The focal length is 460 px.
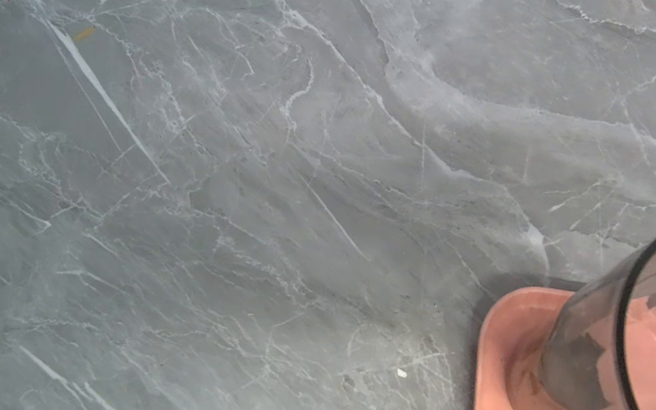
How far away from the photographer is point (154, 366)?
0.26 m

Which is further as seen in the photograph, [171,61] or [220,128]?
[171,61]

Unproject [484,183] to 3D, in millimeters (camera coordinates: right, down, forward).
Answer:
(102, -13, 288)

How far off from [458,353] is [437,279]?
0.04m

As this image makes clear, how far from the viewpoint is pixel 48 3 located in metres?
0.35

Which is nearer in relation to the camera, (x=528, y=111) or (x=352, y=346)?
(x=352, y=346)

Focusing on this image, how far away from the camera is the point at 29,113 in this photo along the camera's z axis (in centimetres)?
32.5

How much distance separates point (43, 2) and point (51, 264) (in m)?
0.17

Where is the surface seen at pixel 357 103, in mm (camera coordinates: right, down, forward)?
(22, -61, 314)

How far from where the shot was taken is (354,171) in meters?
0.30

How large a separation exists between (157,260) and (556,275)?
9.40 inches

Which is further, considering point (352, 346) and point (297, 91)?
point (297, 91)

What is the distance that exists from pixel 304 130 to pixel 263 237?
0.234 feet

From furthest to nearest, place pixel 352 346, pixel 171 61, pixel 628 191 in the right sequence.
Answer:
pixel 171 61 > pixel 628 191 > pixel 352 346

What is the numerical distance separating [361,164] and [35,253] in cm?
19.4

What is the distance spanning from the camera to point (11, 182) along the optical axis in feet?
1.01

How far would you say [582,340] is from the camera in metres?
0.13

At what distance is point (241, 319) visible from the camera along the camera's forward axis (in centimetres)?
26.8

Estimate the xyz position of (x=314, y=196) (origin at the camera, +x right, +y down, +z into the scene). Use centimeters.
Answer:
(-0.7, -0.4, 29.2)

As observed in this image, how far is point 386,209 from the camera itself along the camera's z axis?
0.938ft

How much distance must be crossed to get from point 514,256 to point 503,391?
77mm

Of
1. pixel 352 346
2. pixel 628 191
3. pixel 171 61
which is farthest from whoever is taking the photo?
pixel 171 61

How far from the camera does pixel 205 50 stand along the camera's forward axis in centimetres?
33.5
